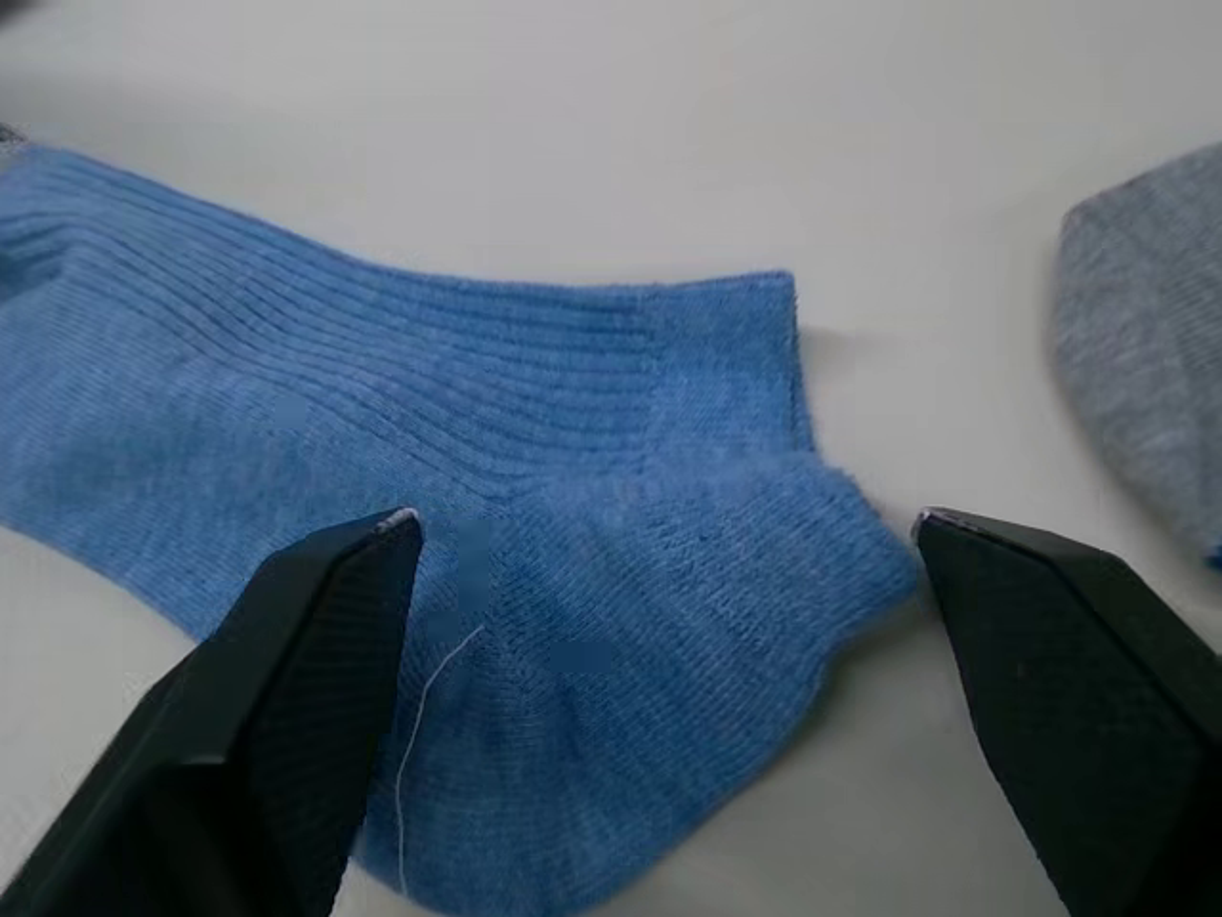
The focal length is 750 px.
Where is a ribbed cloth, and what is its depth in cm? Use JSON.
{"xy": [652, 568], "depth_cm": 9.0}
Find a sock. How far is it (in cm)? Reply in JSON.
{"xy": [1138, 272], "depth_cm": 10.5}
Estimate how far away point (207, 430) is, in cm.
11.9
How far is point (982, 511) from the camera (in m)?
0.10
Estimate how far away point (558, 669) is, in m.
0.09
